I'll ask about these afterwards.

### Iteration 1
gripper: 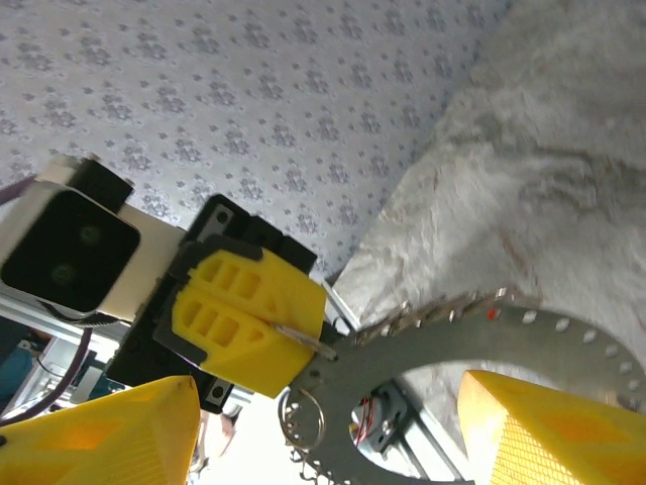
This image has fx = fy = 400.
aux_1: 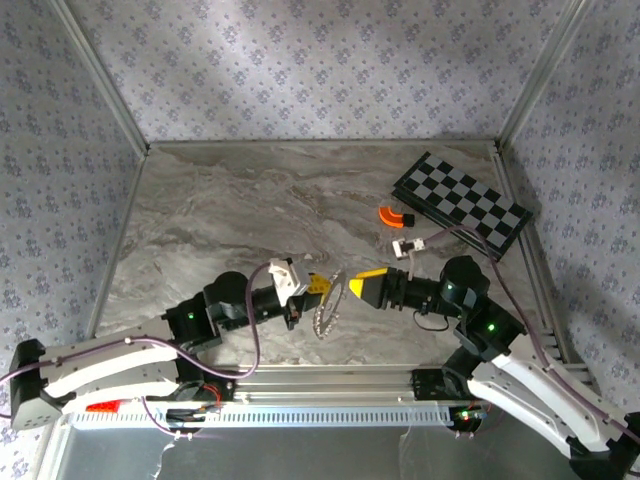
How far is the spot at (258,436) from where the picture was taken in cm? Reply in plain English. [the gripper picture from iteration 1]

72.4 cm.


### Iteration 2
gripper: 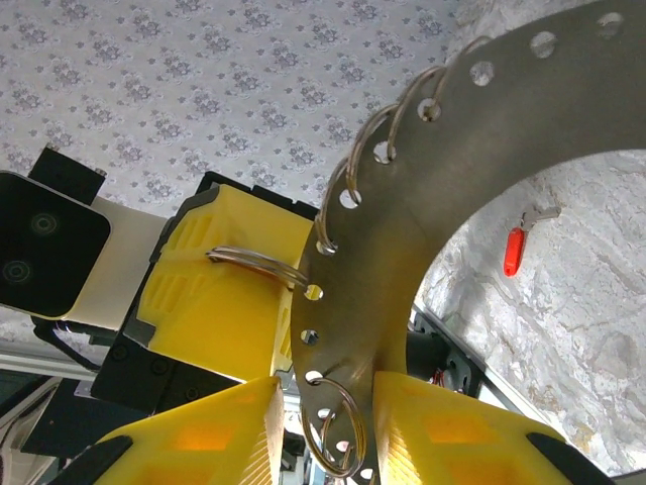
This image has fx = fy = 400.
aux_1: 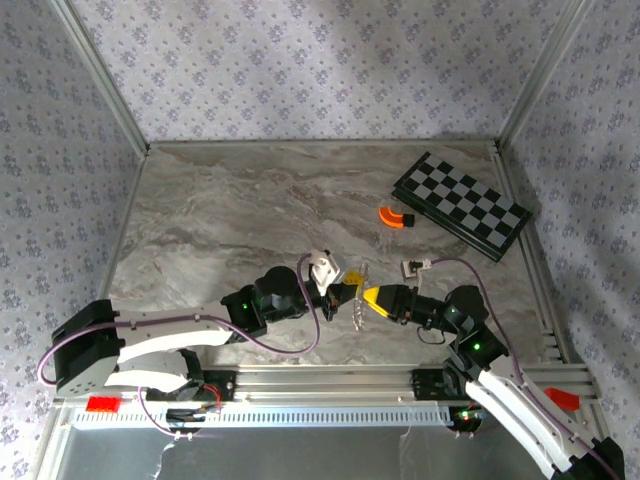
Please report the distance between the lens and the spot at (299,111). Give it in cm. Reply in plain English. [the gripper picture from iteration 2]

I'd estimate 76.0 cm.

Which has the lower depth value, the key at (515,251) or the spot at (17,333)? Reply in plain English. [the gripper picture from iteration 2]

Going with the key at (515,251).

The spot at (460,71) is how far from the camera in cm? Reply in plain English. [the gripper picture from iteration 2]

I'd say 7.3 cm.

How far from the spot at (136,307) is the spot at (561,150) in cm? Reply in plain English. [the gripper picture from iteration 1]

I'd say 47.2 cm.

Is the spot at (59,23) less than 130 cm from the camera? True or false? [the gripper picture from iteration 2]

true

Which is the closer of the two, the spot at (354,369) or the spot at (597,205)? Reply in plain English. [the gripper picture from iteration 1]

Going with the spot at (354,369).

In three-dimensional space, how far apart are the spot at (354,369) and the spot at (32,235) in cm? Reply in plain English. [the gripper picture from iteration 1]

Estimated: 12.7 cm.

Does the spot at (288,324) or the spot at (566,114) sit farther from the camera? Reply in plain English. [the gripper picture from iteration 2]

The spot at (288,324) lies farther out.

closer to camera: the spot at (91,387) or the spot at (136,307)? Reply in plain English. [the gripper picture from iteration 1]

The spot at (136,307) is closest.

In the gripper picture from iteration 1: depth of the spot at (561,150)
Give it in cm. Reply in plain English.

I'd say 45.2 cm.

